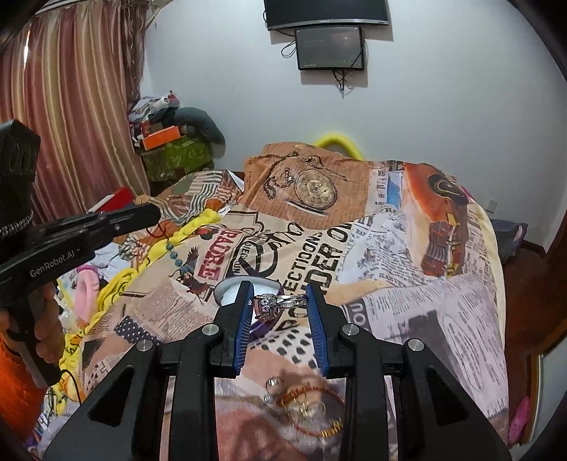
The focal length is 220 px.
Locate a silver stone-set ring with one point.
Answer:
[275,303]

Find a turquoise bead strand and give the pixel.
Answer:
[175, 253]

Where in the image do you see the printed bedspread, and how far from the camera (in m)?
(406,283), 0.284 m

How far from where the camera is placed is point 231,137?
5.298 feet

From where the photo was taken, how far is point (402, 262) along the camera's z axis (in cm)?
33.9

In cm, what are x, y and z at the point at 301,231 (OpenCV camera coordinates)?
(6.3, -0.7, 54.1)

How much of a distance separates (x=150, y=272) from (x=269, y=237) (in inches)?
10.75

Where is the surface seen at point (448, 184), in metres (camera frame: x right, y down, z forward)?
(0.538, -0.155, 0.514)

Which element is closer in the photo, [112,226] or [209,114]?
[112,226]

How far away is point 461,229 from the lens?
1.361 feet

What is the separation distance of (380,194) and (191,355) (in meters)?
0.69

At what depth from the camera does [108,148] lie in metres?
1.31

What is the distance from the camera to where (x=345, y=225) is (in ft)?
1.40

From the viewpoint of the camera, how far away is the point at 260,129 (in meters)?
1.48

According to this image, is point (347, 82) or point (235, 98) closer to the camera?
point (347, 82)

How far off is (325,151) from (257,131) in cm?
92.5

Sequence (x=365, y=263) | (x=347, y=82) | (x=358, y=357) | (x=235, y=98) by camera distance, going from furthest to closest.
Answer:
(x=235, y=98) → (x=347, y=82) → (x=365, y=263) → (x=358, y=357)

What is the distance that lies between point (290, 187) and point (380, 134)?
94.8 cm

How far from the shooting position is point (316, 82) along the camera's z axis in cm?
111.0

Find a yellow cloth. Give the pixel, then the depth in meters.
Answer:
(117,283), 0.548 meters

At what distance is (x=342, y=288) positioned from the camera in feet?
1.02
